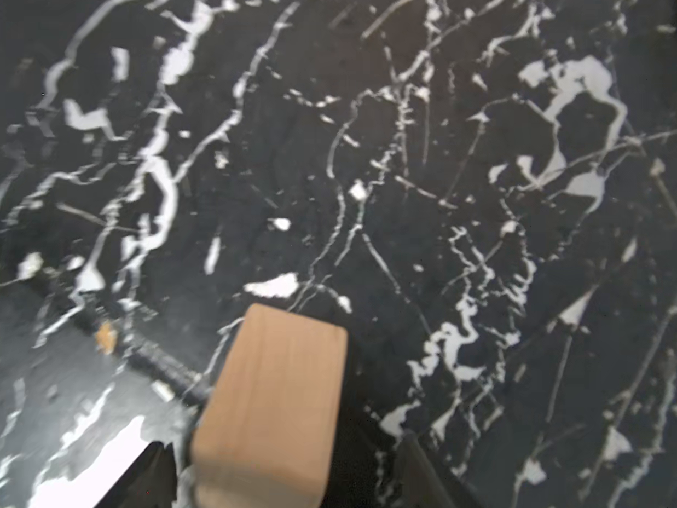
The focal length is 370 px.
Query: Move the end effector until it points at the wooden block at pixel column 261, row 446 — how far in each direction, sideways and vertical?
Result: 0.2 inches left; 0.9 inches up.
